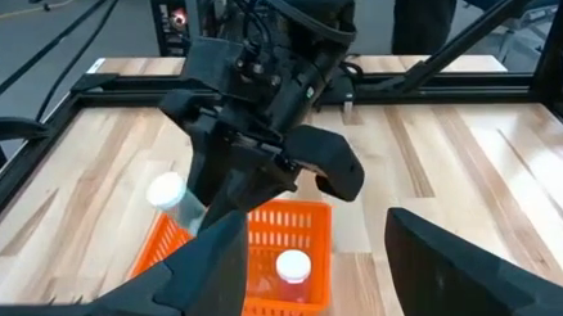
Suppose a robot must pull the bottle @ (170, 195), not push it, so it ends up further off-centre in the image. Which side of the bottle @ (170, 195) should the gripper hold, right or left?
Left
If we cropped this photo down to only its right half, would the bottle @ (170, 195) still be in it?
No
A caption banner slides in from one edge of the photo. From which edge, top or bottom, must it come to cover the white cap @ (293, 265) before the bottle @ (170, 195)?
Bottom
